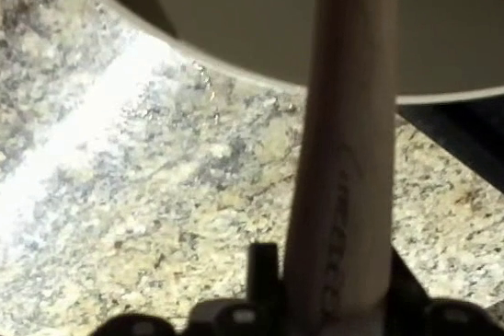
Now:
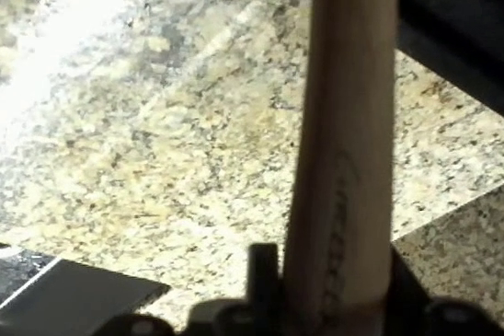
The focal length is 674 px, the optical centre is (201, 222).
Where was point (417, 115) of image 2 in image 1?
[448, 222]
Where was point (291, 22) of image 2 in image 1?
hidden
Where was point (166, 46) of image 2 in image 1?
[228, 153]
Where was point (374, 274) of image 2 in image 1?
on the gripper
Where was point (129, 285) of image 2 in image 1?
out of view
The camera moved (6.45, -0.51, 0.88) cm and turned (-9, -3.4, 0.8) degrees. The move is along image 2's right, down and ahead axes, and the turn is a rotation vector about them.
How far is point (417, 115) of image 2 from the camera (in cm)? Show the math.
In image 1: (448, 222)
Lens distortion: small
Corrected for the turn = (448, 222) rotated by (9, 3.4, -0.8) degrees = (497, 110)
Disparity in x = 497 − 417 = 80 px
Pixels from centre = 497 − 201 = 296 px
Depth = (focal length × move right − pixels from centre × move ahead) / disparity = (674 × 6.45 − 296 × 0.88) / 80 = (4347.3 − 260.48) / 80 = 4086.82 / 80 = 51.1 cm
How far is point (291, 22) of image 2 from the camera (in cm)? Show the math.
In image 1: hidden, so can't triangulate
Depth by eye ≈ 41.6 cm
